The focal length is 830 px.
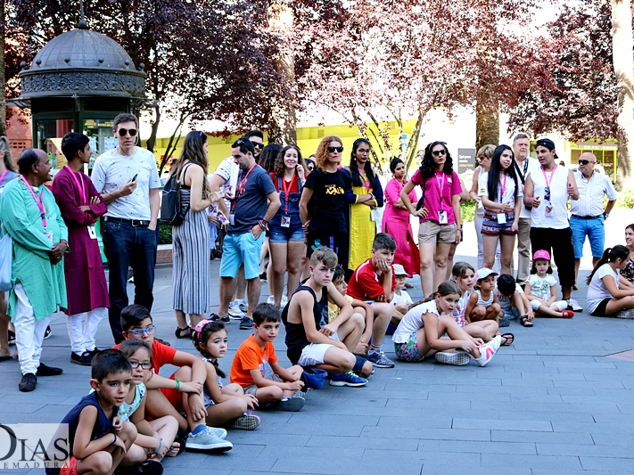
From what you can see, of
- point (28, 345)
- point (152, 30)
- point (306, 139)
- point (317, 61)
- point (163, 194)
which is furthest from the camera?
point (306, 139)

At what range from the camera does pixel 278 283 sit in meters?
8.79

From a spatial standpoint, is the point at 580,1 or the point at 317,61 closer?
the point at 317,61

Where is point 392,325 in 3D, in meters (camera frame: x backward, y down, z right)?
(-8.26, 0.88, 0.75)

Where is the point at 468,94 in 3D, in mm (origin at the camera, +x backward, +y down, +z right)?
(-23081, -3977, 4198)

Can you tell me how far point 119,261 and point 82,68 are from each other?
517 centimetres

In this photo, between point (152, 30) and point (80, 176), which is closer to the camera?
point (80, 176)

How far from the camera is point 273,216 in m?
8.40

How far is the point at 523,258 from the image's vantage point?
10.2 metres

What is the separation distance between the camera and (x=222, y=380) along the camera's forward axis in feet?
20.8

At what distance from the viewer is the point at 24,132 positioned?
108ft

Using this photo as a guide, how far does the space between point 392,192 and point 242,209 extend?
226 centimetres

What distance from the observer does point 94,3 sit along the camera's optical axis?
643 inches

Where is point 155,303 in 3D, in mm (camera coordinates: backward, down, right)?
(-10133, 805, -1969)

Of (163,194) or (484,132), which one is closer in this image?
(163,194)

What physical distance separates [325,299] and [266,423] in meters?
1.43

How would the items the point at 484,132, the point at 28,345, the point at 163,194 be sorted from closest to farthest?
the point at 28,345
the point at 163,194
the point at 484,132

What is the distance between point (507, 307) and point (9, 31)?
498 inches

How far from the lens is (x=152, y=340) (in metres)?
5.27

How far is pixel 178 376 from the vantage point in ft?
16.3

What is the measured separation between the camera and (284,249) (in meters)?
8.75

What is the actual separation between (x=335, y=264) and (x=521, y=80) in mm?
18906

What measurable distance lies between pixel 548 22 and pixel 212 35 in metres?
18.6
